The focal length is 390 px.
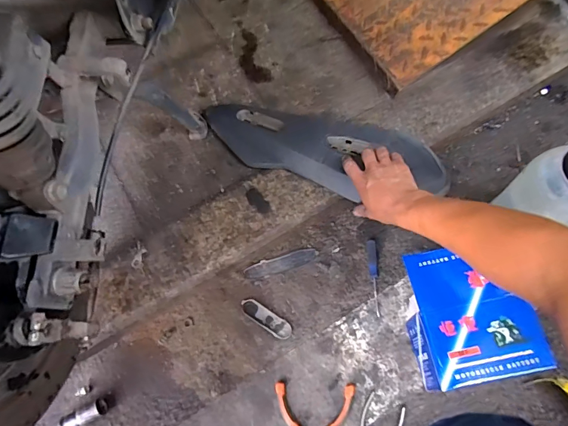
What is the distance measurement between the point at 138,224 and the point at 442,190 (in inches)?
20.79

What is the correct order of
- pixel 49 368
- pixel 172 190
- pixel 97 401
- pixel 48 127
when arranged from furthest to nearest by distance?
pixel 172 190
pixel 97 401
pixel 49 368
pixel 48 127

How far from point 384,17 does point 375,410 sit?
688 millimetres

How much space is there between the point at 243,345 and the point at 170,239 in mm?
211

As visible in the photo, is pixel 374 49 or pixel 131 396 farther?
pixel 374 49

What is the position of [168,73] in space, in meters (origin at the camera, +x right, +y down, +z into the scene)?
(-0.226, -0.275, 0.791)

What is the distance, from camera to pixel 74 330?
0.432 m

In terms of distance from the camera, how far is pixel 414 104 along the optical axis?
69.8 cm

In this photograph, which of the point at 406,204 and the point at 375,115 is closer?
the point at 406,204

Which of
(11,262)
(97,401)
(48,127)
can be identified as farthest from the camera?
(97,401)

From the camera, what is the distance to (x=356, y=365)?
59.6cm

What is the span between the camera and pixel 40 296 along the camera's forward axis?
0.376 m

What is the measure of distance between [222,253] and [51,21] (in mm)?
377

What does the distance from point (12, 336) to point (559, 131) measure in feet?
2.913

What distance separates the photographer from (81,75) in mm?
440

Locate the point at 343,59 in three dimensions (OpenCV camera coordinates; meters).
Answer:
(0.118, -0.301, 0.756)

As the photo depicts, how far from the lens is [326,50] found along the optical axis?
76.2 centimetres

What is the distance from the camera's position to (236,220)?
664 millimetres

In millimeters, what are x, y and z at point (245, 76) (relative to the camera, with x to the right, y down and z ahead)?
(-73, -267, 767)

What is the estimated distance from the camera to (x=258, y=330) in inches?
25.14

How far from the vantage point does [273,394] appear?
590mm

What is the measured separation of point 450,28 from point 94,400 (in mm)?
854

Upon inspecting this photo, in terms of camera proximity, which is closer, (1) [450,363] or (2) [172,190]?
(1) [450,363]
